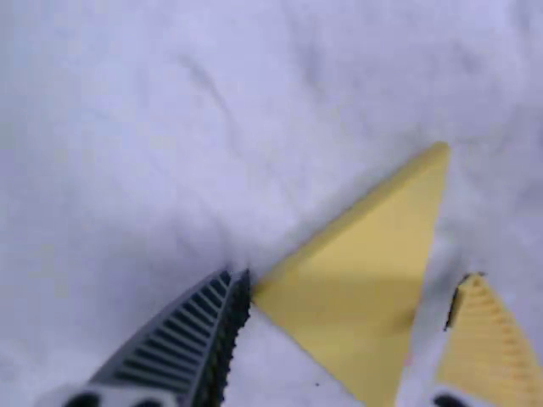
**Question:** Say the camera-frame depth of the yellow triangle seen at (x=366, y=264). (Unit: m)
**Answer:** About 0.120 meters.

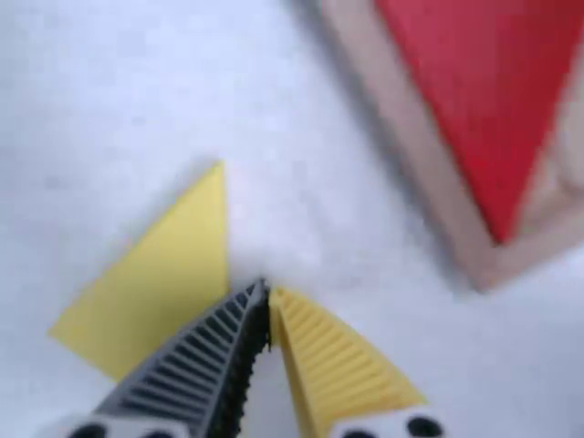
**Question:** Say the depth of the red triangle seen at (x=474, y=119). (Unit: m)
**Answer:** About 0.097 meters.

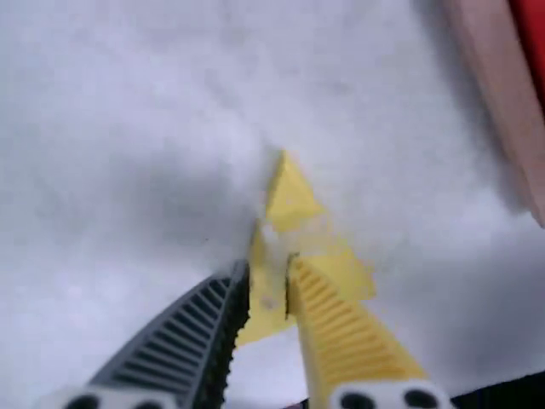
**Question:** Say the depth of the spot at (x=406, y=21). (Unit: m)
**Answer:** About 0.084 meters.

